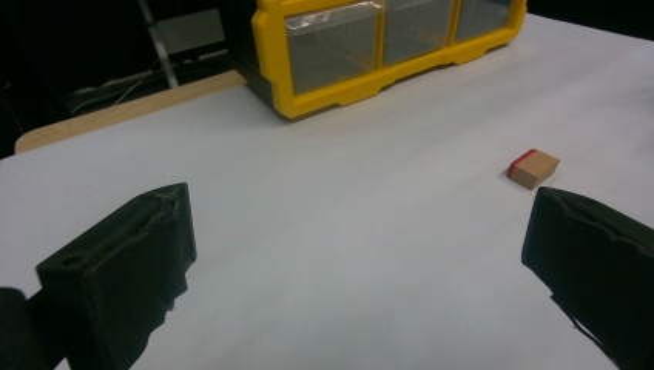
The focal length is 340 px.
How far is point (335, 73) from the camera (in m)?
0.373
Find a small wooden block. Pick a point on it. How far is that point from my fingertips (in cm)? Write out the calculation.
Where the fingertips would meet: pixel (355, 207), depth ≈ 11.4 cm
Small wooden block: pixel (532, 167), depth ≈ 27.8 cm
Forward = object depth - fingertip depth = 27.8 - 11.4 = 16.4 cm
Right of the fingertips ≈ 16.2 cm
Down from the fingertips ≈ -2.3 cm
Straight-line distance = √(forward² + right² + down²) = √(16.4² + 16.2² + (-2.3)²) = 23.2 cm
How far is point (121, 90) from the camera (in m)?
1.670
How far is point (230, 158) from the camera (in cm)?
33.3
